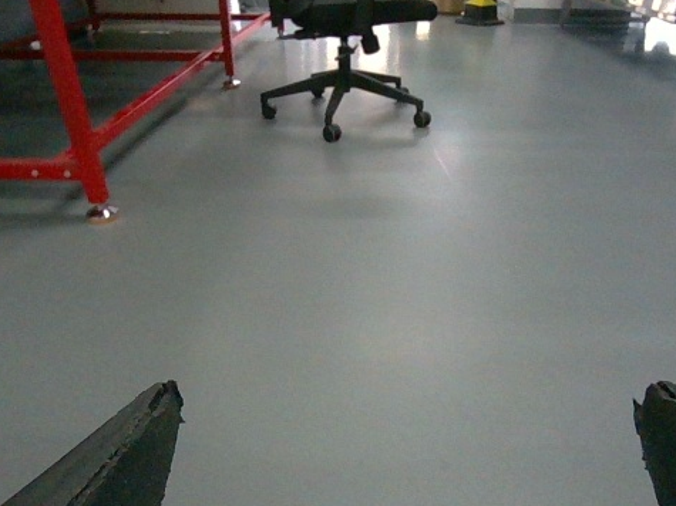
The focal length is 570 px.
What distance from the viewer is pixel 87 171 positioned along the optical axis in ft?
4.671

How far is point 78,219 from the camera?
1496 millimetres

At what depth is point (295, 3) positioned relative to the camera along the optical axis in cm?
190.5

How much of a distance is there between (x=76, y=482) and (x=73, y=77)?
1436 millimetres

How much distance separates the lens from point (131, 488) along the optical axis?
0.085 meters

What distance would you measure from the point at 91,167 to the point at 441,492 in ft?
3.721

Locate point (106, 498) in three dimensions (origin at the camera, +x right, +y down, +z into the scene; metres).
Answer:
(-0.032, 0.034, 0.079)

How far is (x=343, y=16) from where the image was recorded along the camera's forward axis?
1.898 metres

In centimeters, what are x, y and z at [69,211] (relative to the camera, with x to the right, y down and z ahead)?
(-71.4, -11.1, 154.0)

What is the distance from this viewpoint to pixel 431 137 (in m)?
2.051

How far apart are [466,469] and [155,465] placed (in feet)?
2.556

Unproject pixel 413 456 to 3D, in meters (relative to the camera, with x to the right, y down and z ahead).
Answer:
(0.109, 0.295, 0.811)

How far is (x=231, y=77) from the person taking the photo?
2658 mm

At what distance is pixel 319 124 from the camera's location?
2174 mm

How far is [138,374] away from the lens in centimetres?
97.6
